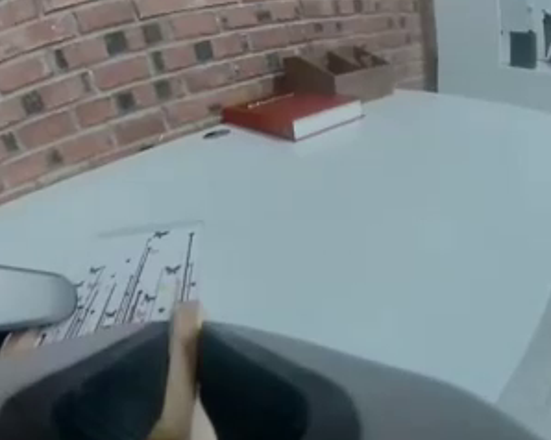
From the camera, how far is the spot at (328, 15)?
0.666 meters
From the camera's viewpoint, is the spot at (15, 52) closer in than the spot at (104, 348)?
nope
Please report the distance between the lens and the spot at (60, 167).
0.425 meters
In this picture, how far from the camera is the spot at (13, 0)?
0.249 meters
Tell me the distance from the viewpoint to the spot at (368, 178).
0.317 meters
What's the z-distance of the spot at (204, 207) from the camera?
0.304 meters
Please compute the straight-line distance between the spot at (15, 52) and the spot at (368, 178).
0.592 meters
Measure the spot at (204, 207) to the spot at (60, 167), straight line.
0.363 meters
